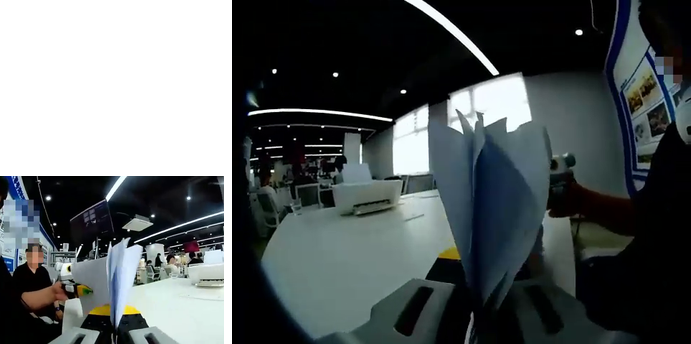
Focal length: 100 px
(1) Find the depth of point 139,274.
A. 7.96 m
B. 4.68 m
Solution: B
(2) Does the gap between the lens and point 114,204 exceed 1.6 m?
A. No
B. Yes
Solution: B
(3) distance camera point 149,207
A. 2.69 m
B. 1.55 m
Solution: A
